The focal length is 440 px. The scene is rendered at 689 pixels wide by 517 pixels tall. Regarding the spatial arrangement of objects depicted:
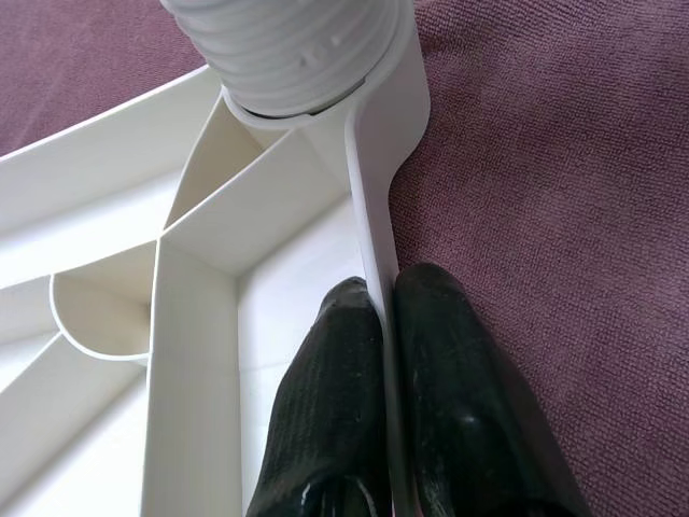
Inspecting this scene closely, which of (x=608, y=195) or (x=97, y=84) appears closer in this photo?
(x=608, y=195)

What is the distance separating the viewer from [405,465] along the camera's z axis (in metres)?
0.068

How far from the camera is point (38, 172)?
20.2 centimetres

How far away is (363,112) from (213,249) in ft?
0.218

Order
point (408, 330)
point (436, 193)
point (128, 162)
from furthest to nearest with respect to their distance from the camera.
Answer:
point (128, 162), point (436, 193), point (408, 330)

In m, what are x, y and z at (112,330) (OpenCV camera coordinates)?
(-0.077, 0.024, 0.142)

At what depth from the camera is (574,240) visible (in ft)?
0.368

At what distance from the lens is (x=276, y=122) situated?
10.5 centimetres

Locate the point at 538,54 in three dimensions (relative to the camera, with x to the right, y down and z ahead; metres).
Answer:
(0.059, -0.063, 0.134)

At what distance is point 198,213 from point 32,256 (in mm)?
145

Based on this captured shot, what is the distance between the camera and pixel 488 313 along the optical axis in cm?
11.4

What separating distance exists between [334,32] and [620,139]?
0.269 feet

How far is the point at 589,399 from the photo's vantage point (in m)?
0.098

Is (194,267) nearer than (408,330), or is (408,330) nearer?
(408,330)

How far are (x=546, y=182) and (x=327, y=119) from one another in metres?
0.063

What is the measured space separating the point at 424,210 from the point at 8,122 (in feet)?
0.976

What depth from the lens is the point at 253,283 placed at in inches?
5.58

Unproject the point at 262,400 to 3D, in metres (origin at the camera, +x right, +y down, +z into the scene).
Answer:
(-0.025, 0.041, 0.125)

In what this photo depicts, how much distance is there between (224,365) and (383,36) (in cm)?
9.9

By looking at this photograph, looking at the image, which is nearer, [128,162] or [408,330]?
[408,330]

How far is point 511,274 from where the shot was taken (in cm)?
11.5

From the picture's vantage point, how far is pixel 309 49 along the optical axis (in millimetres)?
92

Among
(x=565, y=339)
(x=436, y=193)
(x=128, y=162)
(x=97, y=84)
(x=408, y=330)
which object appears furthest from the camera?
(x=97, y=84)
